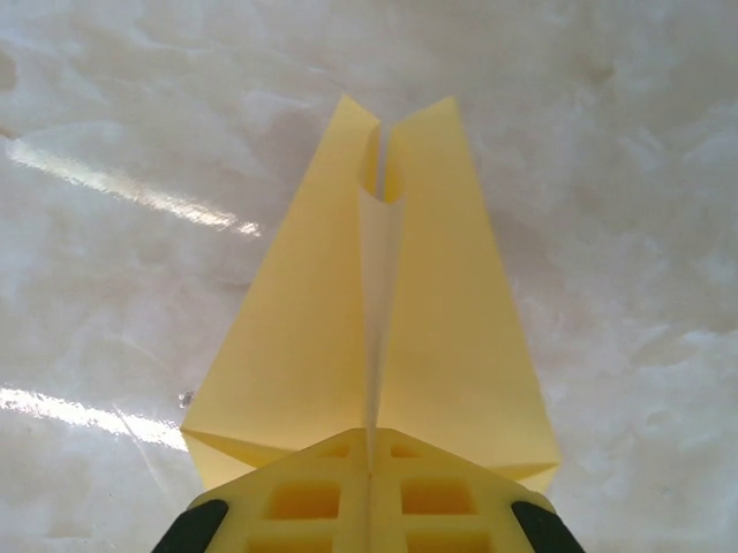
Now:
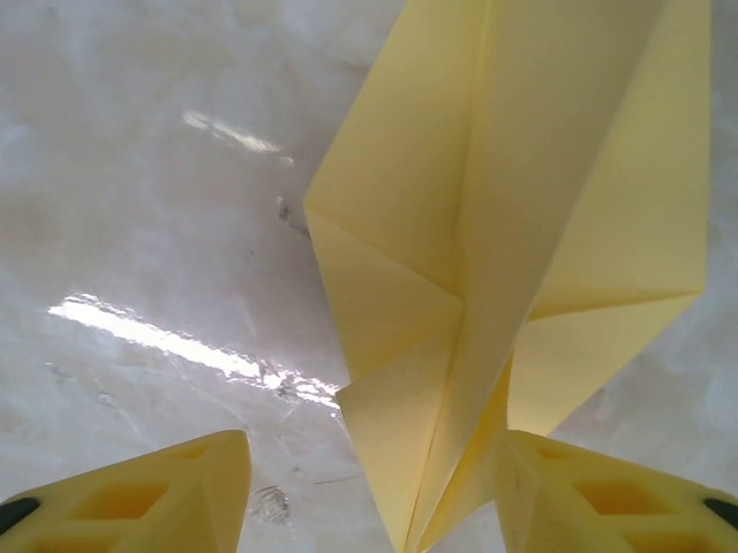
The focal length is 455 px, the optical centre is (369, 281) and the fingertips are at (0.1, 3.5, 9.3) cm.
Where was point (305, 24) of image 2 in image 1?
[194, 260]
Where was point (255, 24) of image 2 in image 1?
[155, 262]
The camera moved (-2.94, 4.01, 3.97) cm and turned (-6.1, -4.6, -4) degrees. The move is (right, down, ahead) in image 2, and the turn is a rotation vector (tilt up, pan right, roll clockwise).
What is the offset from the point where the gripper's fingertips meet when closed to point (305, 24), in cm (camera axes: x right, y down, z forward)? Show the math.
Match in image 1: (194, 260)
Lens distortion: small
Without the rotation = (194, 260) rotated by (6.1, 4.6, 4) degrees = (236, 201)
Parallax in y = 201 - 24 = 177 px
Pixels from centre = 201 - 281 = -80 px
Depth = (focal length · move down - pixels from centre · move ahead) / parallax = (455 · 4.01 - (-80) · 3.97) / 177 = (1824.55 - (-317.6)) / 177 = 2142.15 / 177 = 12.1 cm
Right of the camera = (x - centre x) · depth / focal length = (305 - 369) · 12.1 / 455 = -1.7 cm
Down from the camera = (y - centre y) · depth / focal length = (24 - 281) · 12.1 / 455 = -6.8 cm
From the fingertips = (right, down, depth) - fingertips = (-1.7, -6.8, 12.1) - (0.1, 3.5, 9.3) = (-1.8, -10.3, 2.8) cm
Between the fingers? no
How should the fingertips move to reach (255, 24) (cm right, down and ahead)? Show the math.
Match in image 1: (155, 262)
Lens distortion: small
Without the rotation = (155, 262) rotated by (6.1, 4.6, 4) degrees = (199, 201)
Parallax in y = 201 - 24 = 177 px
Pixels from centre = 201 - 281 = -80 px
Depth = (focal length · move down - pixels from centre · move ahead) / parallax = (455 · 4.01 - (-80) · 3.97) / 177 = (1824.55 - (-317.6)) / 177 = 2142.15 / 177 = 12.1 cm
Right of the camera = (x - centre x) · depth / focal length = (255 - 369) · 12.1 / 455 = -3.0 cm
Down from the camera = (y - centre y) · depth / focal length = (24 - 281) · 12.1 / 455 = -6.8 cm
From the fingertips = (right, down, depth) - fingertips = (-3.0, -6.8, 12.1) - (0.1, 3.5, 9.3) = (-3.1, -10.3, 2.8) cm
Between the fingers? no
